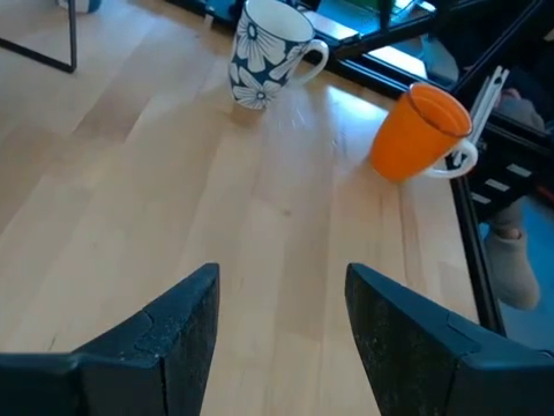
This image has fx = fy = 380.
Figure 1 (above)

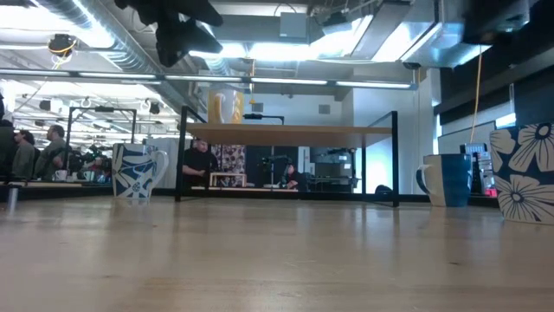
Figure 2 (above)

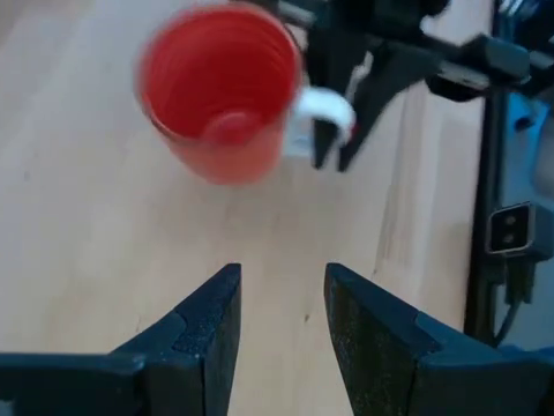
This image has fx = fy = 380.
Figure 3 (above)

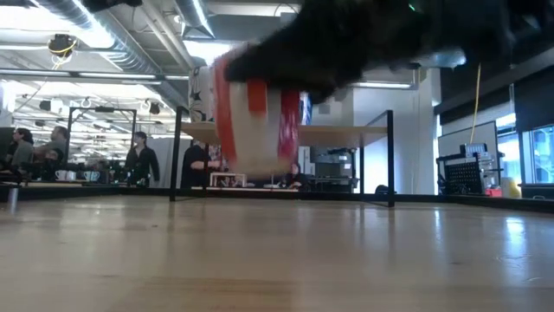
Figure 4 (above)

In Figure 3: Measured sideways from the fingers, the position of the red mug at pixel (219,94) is 2.7cm to the left.
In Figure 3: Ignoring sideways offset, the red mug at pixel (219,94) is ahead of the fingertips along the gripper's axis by 14.4cm.
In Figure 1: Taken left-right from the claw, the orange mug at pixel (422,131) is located 19.1cm to the right.
